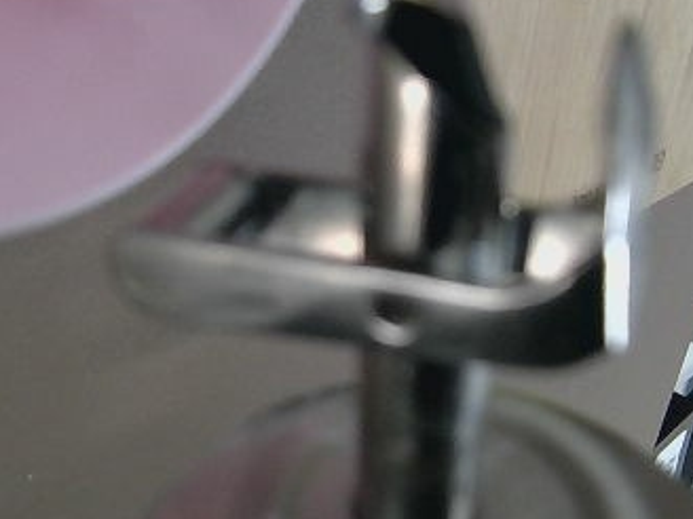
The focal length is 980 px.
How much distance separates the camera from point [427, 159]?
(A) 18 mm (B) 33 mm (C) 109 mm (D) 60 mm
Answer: (C) 109 mm
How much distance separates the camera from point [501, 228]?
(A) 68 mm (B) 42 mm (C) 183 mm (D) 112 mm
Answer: (D) 112 mm
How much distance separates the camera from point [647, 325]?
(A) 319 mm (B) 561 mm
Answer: (B) 561 mm
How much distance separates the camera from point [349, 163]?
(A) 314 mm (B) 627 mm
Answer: (A) 314 mm
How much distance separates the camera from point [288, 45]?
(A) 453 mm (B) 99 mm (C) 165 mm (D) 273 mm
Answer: (D) 273 mm
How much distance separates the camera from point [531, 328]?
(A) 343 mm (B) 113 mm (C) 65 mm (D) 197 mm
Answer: (B) 113 mm
